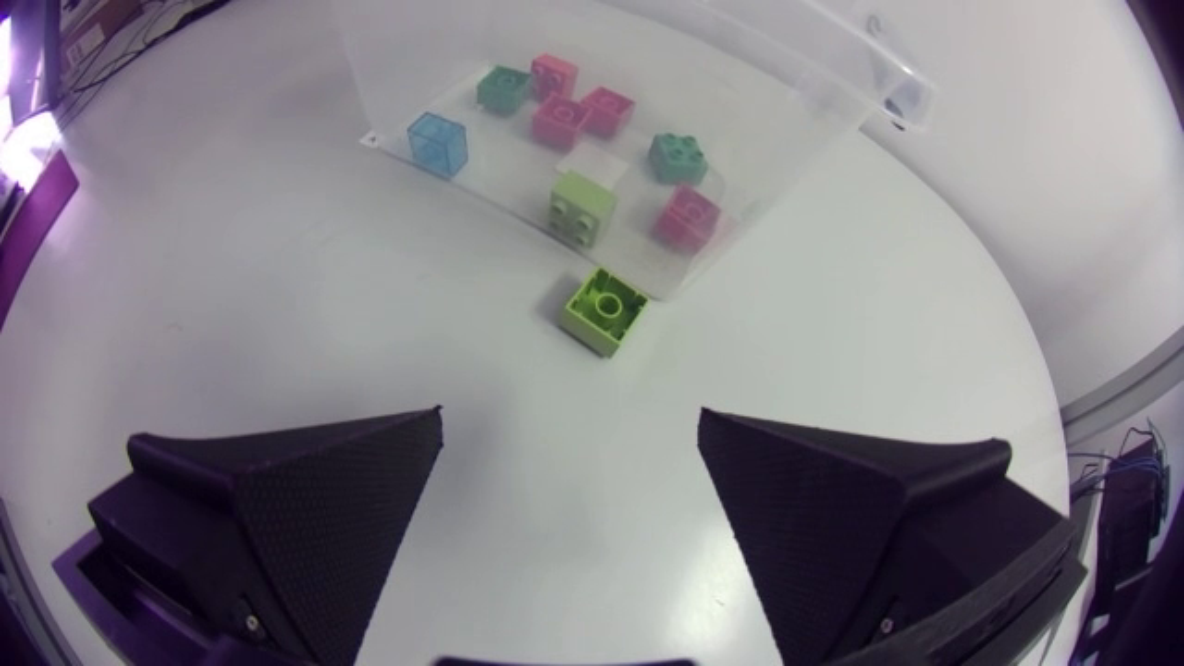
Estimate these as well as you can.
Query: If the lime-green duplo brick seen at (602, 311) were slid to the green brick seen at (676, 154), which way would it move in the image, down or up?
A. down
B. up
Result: B
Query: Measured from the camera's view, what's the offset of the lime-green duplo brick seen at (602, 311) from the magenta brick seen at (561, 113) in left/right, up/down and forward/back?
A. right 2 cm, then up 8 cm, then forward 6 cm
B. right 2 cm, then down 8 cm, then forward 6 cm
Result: B
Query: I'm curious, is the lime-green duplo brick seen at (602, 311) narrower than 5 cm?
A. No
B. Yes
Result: B
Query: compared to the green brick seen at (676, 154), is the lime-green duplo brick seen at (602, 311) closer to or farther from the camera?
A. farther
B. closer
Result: A
